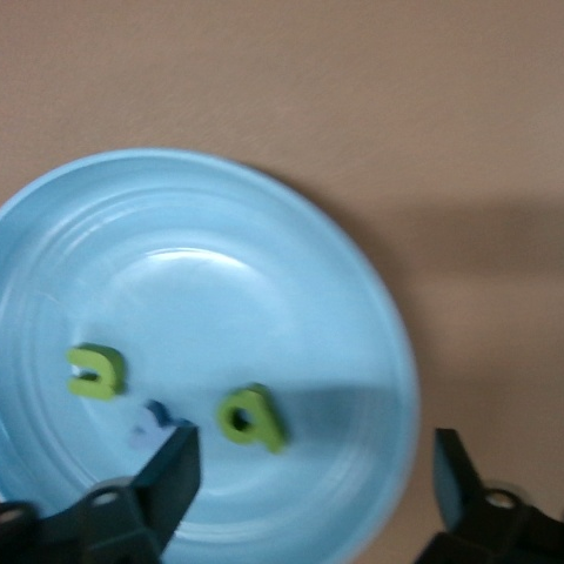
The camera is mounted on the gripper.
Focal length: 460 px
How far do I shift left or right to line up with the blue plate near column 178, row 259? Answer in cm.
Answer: 6.1 cm to the left
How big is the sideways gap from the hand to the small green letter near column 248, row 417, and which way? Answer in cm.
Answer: 3.3 cm to the left
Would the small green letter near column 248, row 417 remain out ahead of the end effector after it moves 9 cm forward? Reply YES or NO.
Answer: NO
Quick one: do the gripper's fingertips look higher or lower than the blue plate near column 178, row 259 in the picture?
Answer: lower
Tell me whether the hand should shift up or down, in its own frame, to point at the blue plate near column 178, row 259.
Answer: up
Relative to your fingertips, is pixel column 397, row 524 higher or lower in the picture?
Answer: lower
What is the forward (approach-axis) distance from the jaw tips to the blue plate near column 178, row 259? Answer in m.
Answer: 0.037 m
